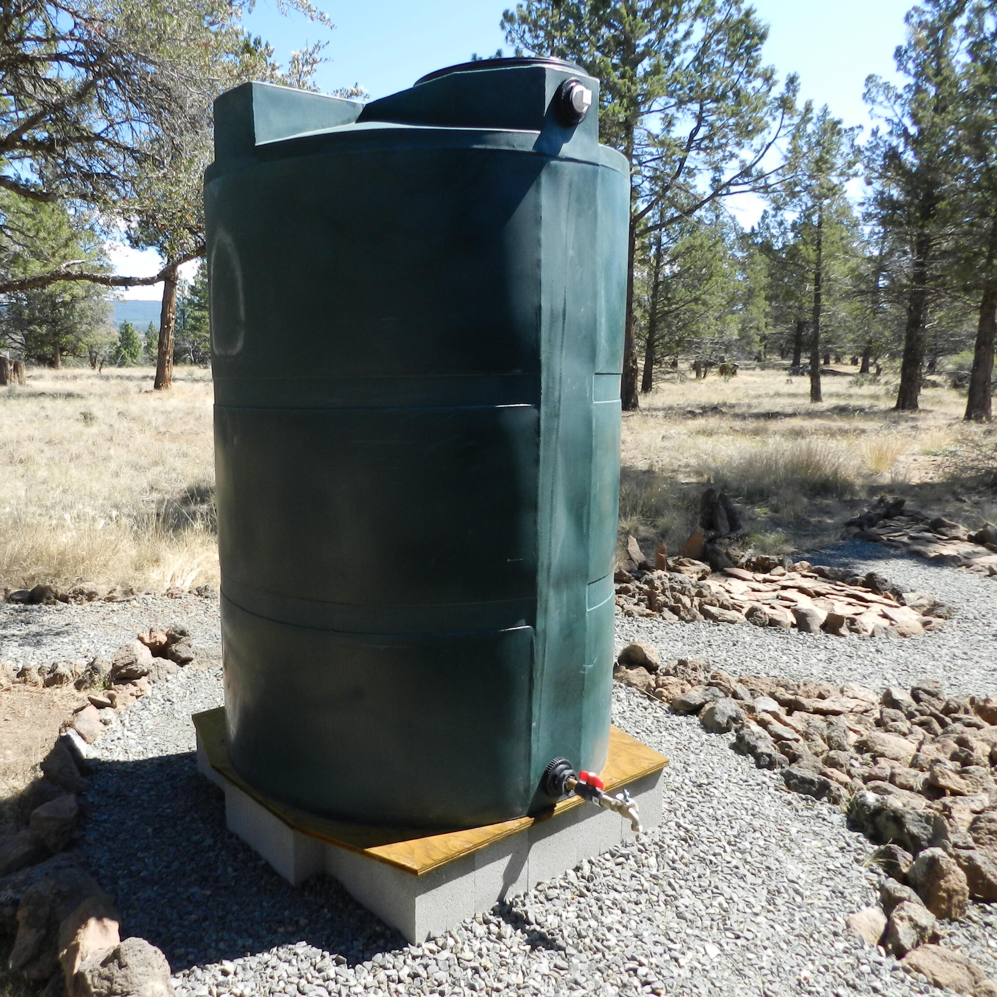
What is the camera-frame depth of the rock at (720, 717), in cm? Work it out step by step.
Opposite edges: (700, 715), (745, 715)
Actual span across the line of sight ≈ 18.3 cm
Apparent span = 745 − 700 = 45 px
Focal length ≈ 880 px
Distance = focal length × actual span / apparent span = 880 × 18.3 / 45 = 357.9 cm
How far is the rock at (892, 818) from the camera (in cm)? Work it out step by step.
Opposite edges: (848, 806), (949, 841)
Actual span across the line of sight ≈ 32.6 cm
Apparent span = √((949 − 848)² + (841 − 806)²) = 107 px
Distance = focal length × actual span / apparent span = 880 × 32.6 / 107 = 268.1 cm
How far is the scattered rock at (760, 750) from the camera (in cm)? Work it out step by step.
Opposite edges: (737, 730), (787, 766)
Actual span across the line of sight ≈ 21.6 cm
Apparent span = √((787 − 737)² + (766 − 730)²) = 62 px
Distance = focal length × actual span / apparent span = 880 × 21.6 / 62 = 306.6 cm
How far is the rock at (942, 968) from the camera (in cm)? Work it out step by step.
Opposite edges: (912, 951), (972, 992)
Actual span across the line of sight ≈ 17.6 cm
Apparent span = √((972 − 912)² + (992 − 951)²) = 73 px
Distance = focal length × actual span / apparent span = 880 × 17.6 / 73 = 212.2 cm
